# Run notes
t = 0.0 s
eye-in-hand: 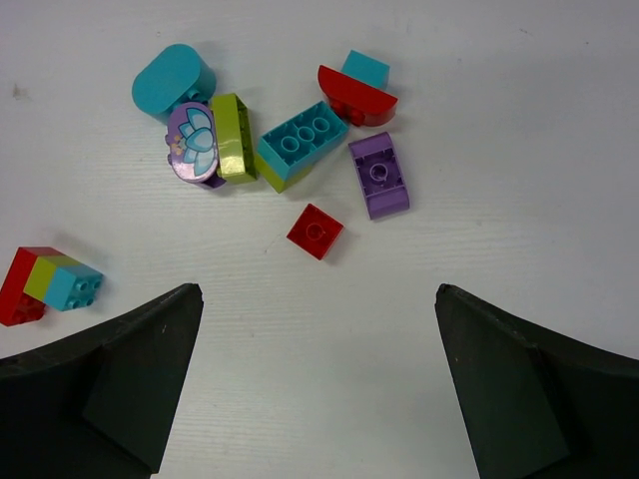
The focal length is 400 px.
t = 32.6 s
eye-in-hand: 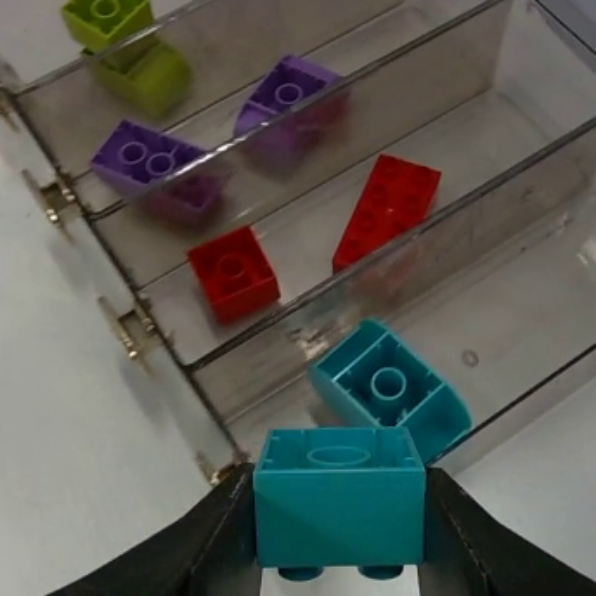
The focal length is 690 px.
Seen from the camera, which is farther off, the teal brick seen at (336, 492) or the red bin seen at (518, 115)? the red bin
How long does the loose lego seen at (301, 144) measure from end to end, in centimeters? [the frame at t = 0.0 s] 7.2 cm
